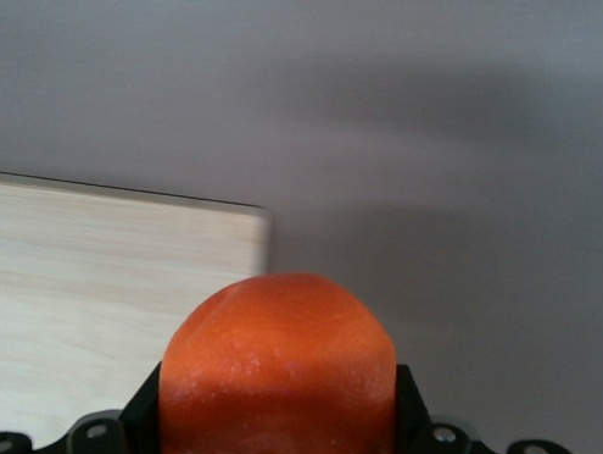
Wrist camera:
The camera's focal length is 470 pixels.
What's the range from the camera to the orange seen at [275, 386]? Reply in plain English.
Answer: 12.0 cm from the camera.
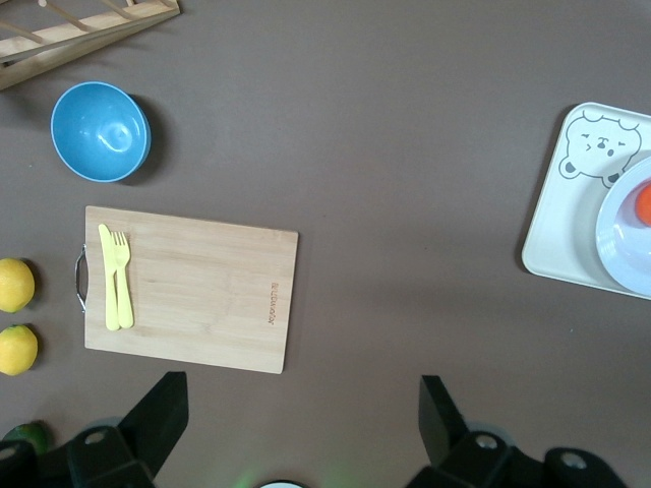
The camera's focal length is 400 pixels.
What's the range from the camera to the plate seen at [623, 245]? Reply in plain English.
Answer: 61.2 cm from the camera.
